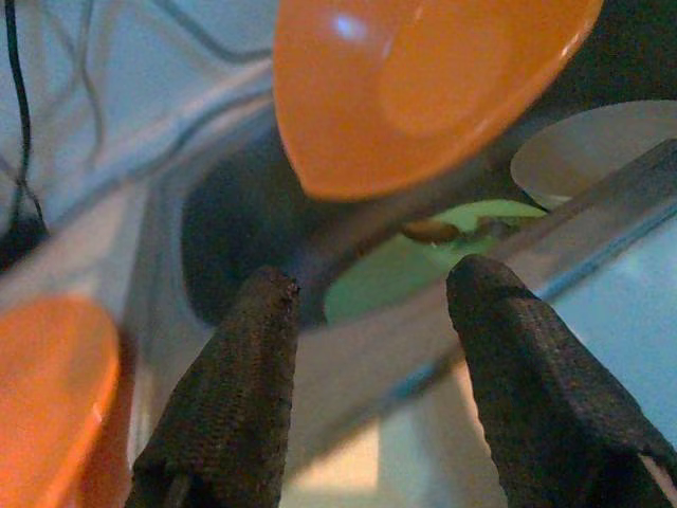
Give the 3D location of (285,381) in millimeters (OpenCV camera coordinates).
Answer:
(-11, 23, 80)

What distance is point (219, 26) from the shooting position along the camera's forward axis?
456 millimetres

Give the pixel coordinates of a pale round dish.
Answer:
(592, 160)

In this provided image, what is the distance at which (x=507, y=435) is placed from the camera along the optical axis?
7.1cm

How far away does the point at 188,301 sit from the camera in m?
0.242

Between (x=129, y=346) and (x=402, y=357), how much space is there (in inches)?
6.13

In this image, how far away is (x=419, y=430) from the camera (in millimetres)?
109

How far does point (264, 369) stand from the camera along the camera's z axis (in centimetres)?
7.0

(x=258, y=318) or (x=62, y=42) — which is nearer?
(x=258, y=318)

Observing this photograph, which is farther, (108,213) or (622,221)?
(108,213)

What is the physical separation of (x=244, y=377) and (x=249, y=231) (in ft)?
1.225

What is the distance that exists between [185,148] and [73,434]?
391 mm

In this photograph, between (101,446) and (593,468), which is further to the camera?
(101,446)

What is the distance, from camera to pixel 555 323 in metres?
0.071

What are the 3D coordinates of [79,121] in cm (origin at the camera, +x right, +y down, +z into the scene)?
(-28.9, -15.4, 45.7)

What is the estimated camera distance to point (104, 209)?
46.2 centimetres

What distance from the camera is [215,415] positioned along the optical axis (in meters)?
0.060

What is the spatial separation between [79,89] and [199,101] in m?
0.122
